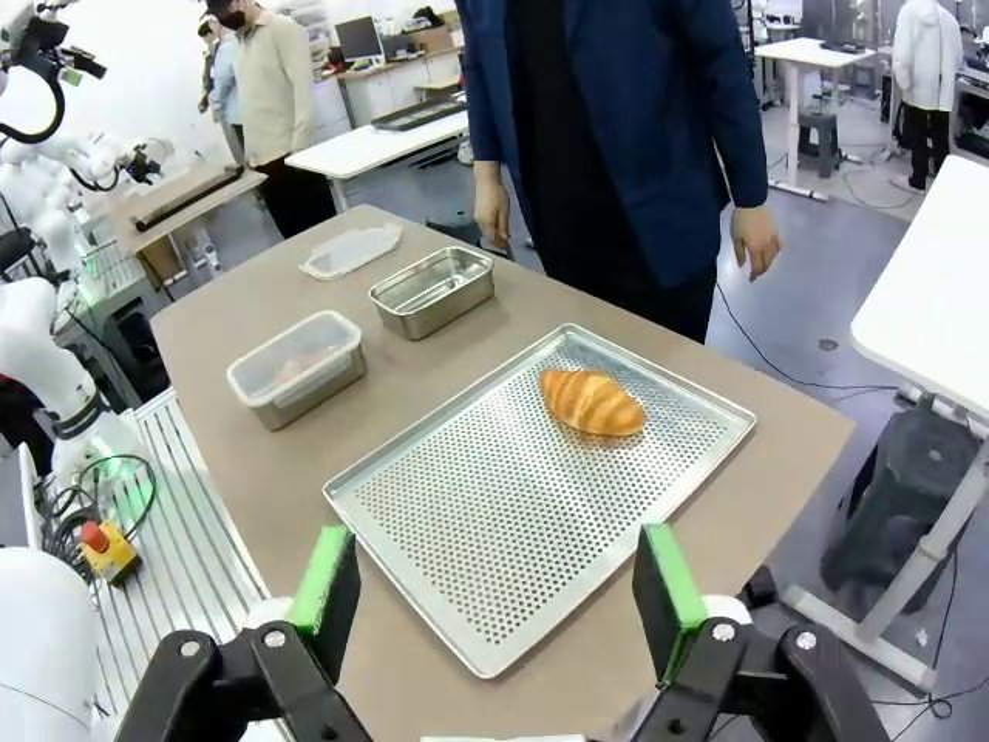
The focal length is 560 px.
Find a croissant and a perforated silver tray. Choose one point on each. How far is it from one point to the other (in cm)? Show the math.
Croissant: at (584, 401), depth ≈ 61.3 cm
Perforated silver tray: at (496, 513), depth ≈ 57.0 cm
Offset in the image plane ≈ 15.1 cm
Depth offset = 61.3 - 57.0 = 4.3 cm
Total distance = sqrt(offset in the image plane^2 + depth offset^2) = sqrt(15.1^2 + 4.3^2) = 15.7 cm
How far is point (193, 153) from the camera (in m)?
2.989
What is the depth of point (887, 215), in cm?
268.2
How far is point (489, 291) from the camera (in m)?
0.875
